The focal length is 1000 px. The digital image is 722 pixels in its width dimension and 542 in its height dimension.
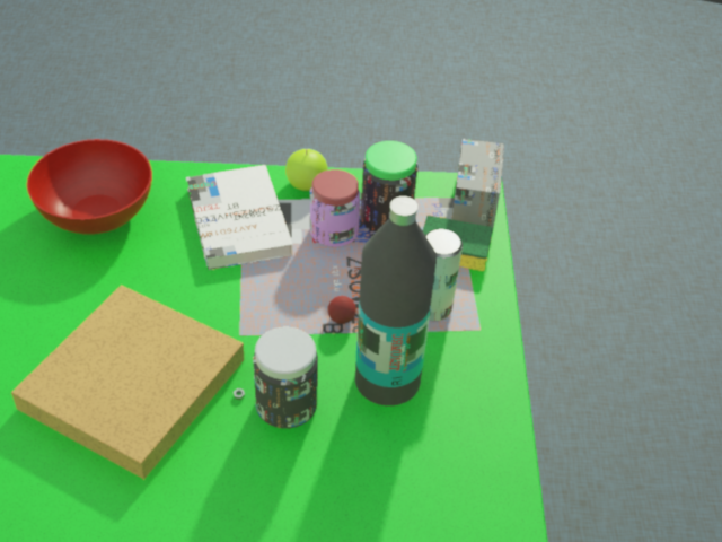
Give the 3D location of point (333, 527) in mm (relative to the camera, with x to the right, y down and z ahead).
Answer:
(-33, 302, 1183)

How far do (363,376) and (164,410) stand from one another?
0.837ft

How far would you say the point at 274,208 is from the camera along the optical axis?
60.27 inches

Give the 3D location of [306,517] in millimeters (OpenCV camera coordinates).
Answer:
(-65, 292, 1191)

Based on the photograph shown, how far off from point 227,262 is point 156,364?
0.750 ft

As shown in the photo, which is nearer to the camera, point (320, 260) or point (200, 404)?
point (200, 404)

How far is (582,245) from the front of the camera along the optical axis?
2.678m

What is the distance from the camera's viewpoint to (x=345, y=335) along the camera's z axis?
54.74 inches

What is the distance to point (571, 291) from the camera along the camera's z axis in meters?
2.558

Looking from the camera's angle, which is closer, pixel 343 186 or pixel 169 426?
pixel 169 426

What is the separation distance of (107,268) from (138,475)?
0.364 m

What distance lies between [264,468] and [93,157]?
2.017ft

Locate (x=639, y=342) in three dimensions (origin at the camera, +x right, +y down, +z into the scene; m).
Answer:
(0.676, 0.174, 2.448)

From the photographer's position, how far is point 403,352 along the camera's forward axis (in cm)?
123.5

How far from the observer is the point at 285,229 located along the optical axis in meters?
1.499

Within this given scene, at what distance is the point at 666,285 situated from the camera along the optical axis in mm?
2588

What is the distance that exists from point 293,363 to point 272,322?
0.204 meters

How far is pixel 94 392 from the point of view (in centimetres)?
126.2

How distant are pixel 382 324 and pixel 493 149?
480mm

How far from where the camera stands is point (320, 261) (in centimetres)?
148.9
